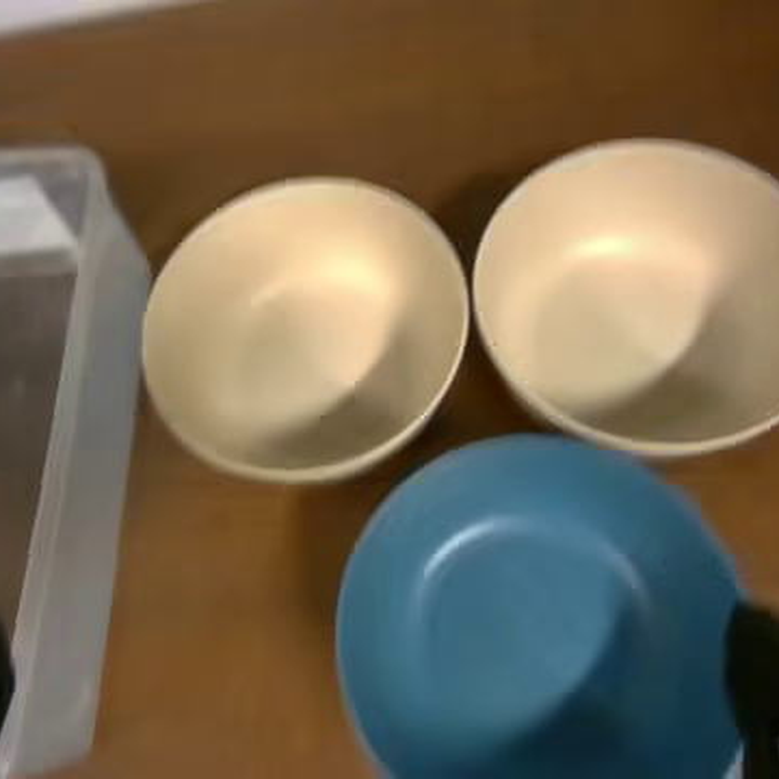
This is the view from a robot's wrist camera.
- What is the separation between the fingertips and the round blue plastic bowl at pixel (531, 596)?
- 283 millimeters
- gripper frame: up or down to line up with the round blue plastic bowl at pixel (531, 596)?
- down
